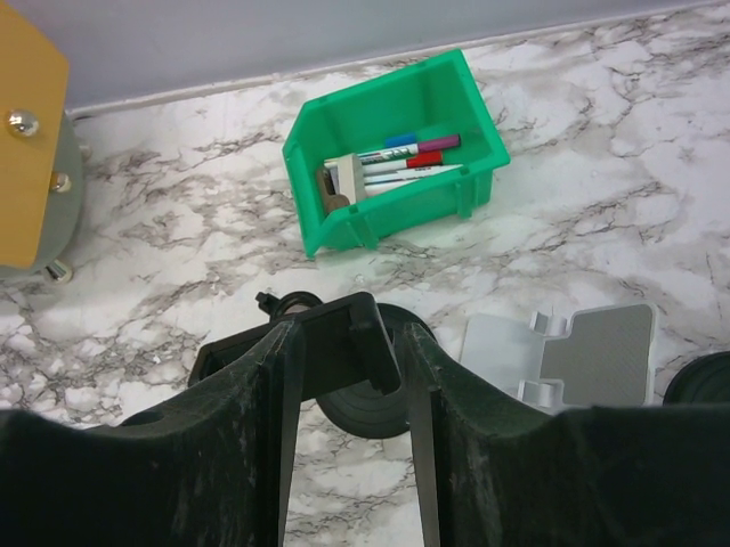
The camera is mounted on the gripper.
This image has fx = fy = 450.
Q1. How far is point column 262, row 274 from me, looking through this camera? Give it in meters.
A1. 0.432

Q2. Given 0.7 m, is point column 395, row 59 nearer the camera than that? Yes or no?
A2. yes

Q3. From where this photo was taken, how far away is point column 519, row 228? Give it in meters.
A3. 0.398

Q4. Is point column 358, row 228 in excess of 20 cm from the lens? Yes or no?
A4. yes

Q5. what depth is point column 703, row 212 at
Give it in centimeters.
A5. 37.2

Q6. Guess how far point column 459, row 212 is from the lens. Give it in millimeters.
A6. 387

